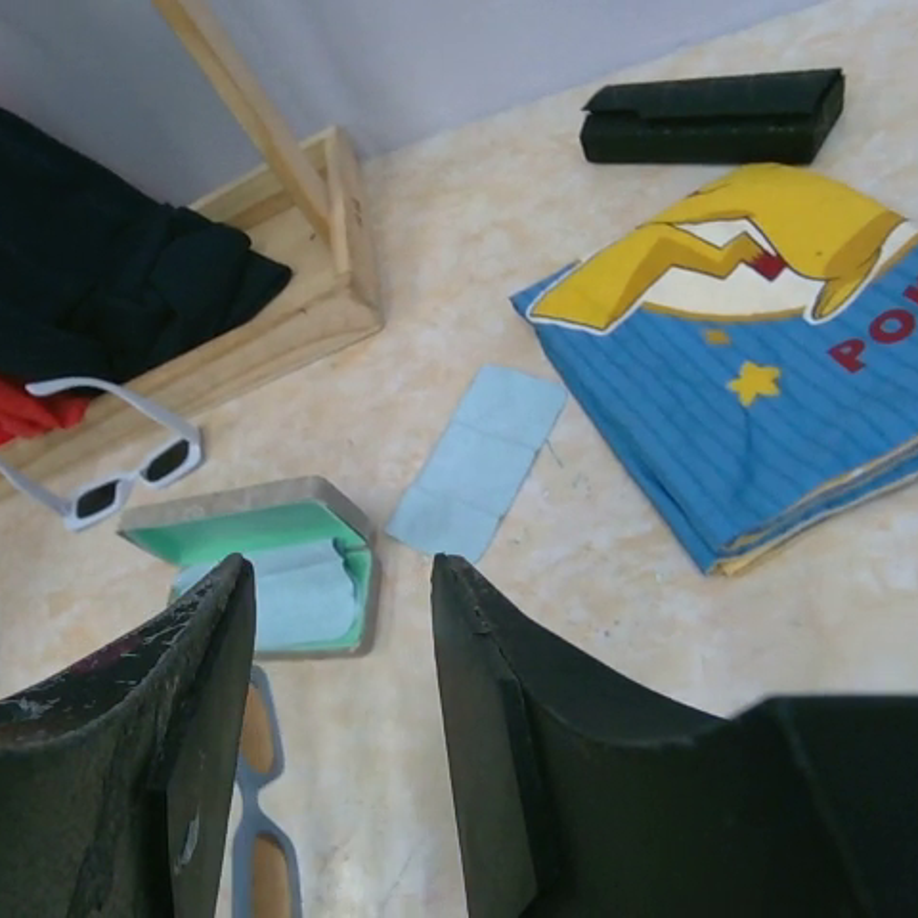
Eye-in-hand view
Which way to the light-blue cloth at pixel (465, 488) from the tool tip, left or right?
Right.
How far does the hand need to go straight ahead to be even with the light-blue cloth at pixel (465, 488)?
212mm.
